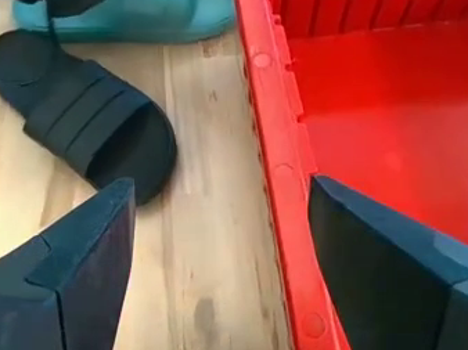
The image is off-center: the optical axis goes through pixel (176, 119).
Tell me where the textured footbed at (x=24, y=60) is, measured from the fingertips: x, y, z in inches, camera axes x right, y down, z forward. (-6.9, -3.2, 14.1)
